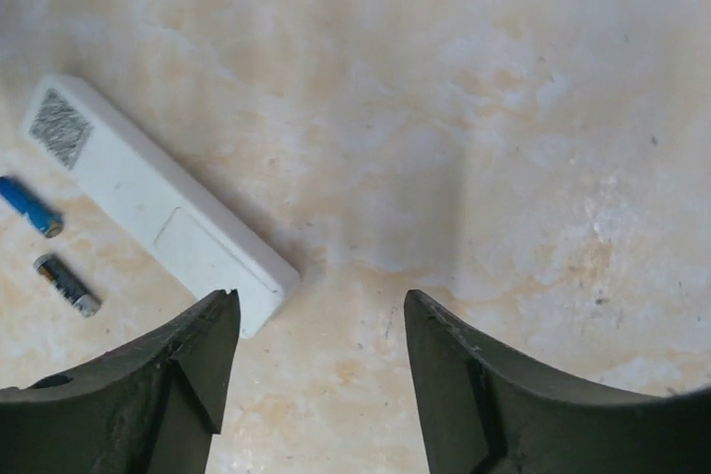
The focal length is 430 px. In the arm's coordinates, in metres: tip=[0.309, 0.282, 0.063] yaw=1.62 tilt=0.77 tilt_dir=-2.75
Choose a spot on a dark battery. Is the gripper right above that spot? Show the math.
Dark battery: at (53, 271)
Where the gripper would land: (349, 271)
Error right in the image ≈ -0.166 m
Error up in the image ≈ -0.011 m
Image right, in the arm's axes = (cos(yaw), sin(yaw)) = (cos(1.62), sin(1.62)) = (-0.049, 0.999)
Image up, in the arm's axes = (-sin(yaw), cos(yaw)) = (-0.999, -0.049)
Move = error right × image right + error up × image up = -0.166 × (-0.049, 0.999) + (-0.011) × (-0.999, -0.049) = (0.019, -0.165) m
Target = tip + move = (0.309, 0.282) + (0.019, -0.165) = (0.328, 0.117) m
Length of the move = √(0.019² + (-0.165)²) = 0.166 m
Lined up (within 0.02 m)? 0.166 ≥ 0.02, so no
